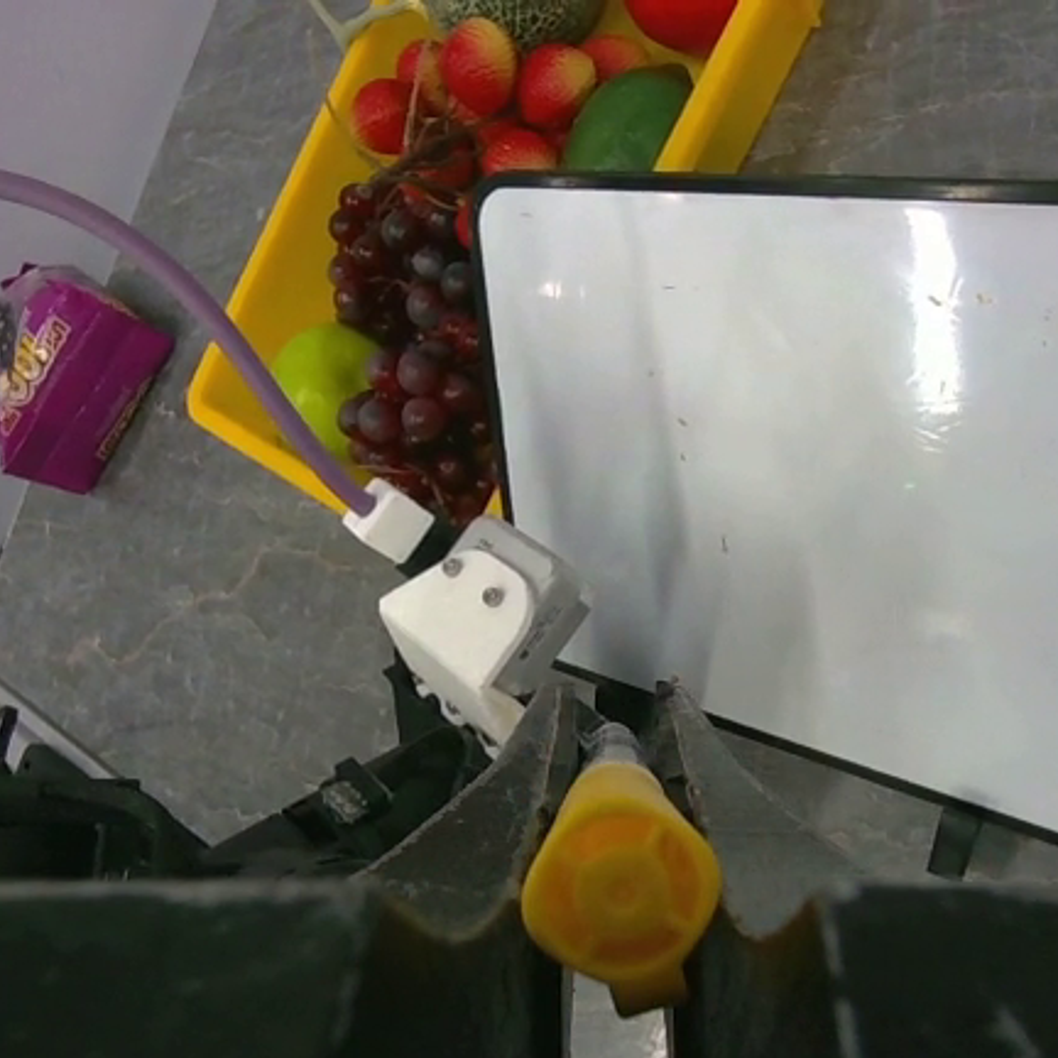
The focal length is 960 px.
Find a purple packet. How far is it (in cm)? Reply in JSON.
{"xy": [60, 368], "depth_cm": 60.7}
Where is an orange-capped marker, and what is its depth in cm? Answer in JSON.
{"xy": [620, 895], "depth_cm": 7.3}
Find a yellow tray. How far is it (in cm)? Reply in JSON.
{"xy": [282, 287], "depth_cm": 54.3}
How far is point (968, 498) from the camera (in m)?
0.296
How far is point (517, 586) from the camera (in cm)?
27.3
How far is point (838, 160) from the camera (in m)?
0.442
